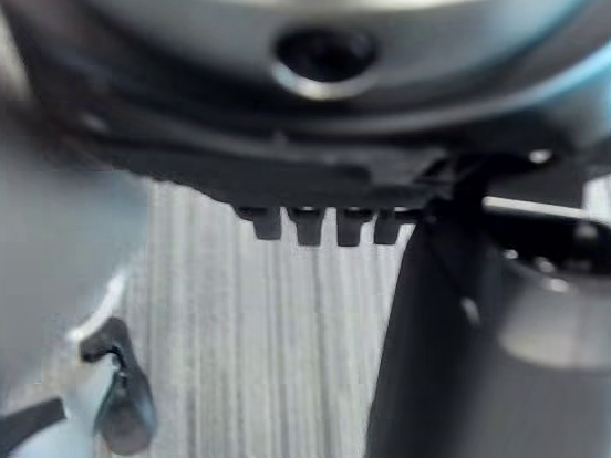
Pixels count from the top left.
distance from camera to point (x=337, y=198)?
73mm

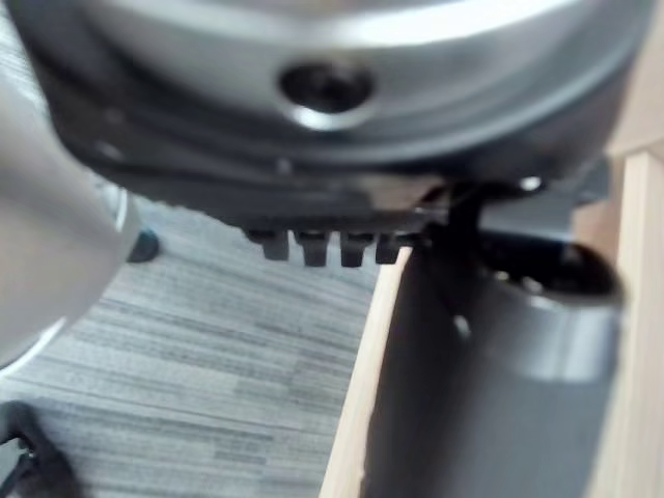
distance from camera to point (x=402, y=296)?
68mm

